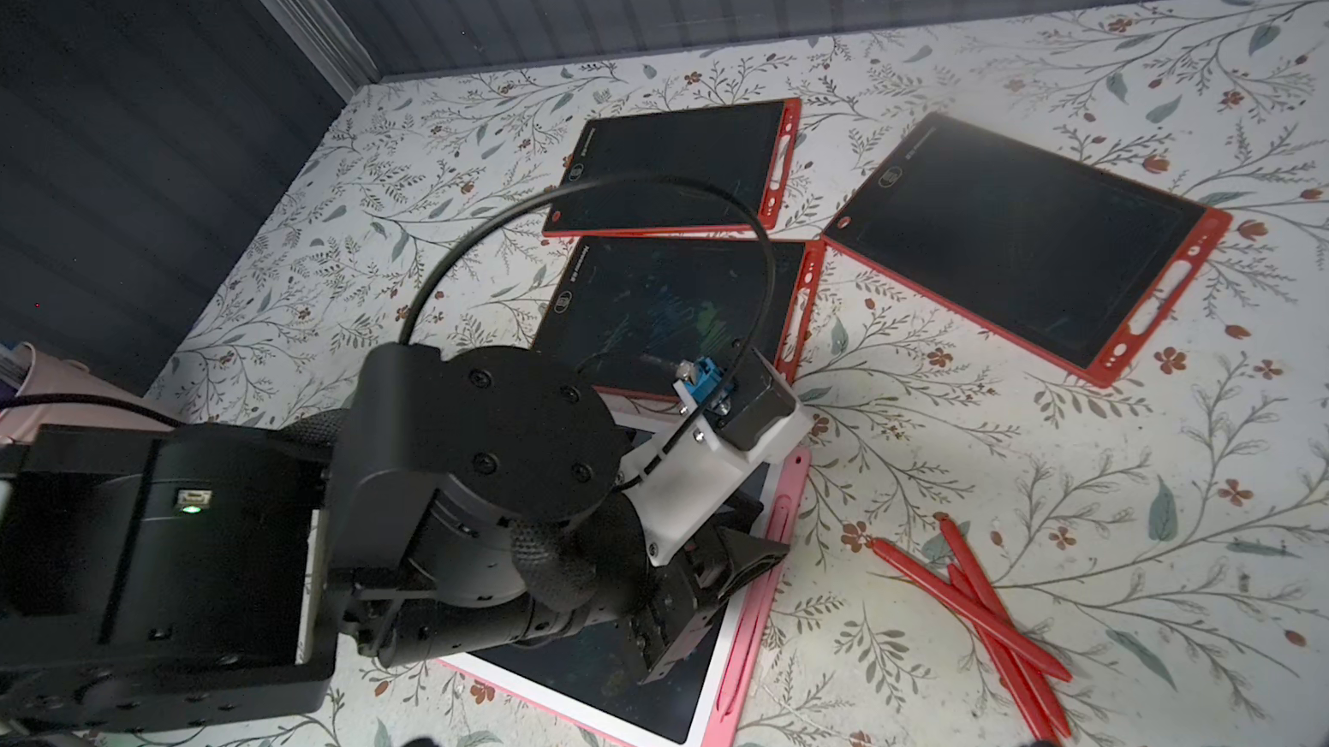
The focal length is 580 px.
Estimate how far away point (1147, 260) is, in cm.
36.3
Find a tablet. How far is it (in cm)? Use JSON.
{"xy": [1055, 250], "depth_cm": 38.4}
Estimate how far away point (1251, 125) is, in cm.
38.9
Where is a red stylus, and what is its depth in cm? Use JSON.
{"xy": [918, 574], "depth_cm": 31.8}
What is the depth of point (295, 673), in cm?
17.4
